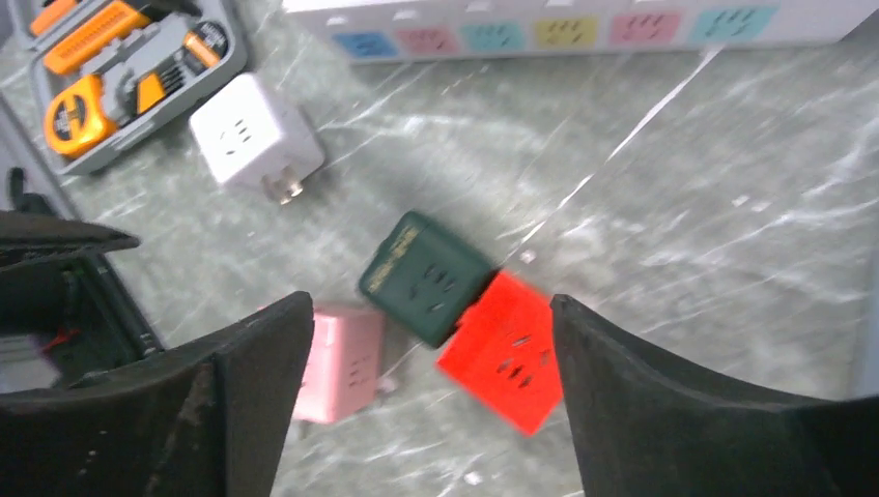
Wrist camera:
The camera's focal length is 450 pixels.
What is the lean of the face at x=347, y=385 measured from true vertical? Roughly 0°
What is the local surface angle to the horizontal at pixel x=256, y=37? Roughly 0°
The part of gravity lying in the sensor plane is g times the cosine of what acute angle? Roughly 72°
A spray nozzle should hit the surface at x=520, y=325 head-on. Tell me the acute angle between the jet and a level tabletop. Roughly 83°
